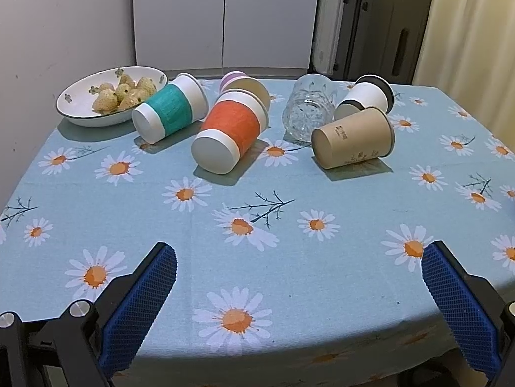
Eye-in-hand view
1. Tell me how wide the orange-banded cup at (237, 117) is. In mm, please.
approx. 62 millimetres
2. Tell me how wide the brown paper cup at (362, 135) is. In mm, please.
approx. 58 millimetres
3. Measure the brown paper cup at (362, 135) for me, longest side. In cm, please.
approx. 10 centimetres
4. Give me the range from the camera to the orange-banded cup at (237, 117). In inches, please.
approx. 14 inches
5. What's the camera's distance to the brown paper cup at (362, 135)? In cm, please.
approx. 36 centimetres
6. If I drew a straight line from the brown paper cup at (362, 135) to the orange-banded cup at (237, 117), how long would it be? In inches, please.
approx. 6 inches
